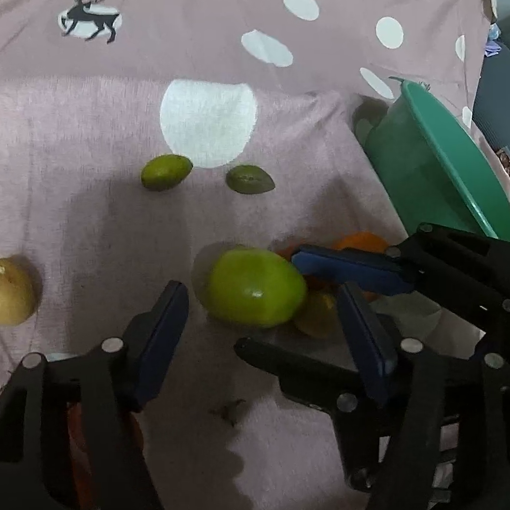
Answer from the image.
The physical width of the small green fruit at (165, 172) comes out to 2.0 centimeters.
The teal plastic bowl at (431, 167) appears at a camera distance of 17.1 centimeters.
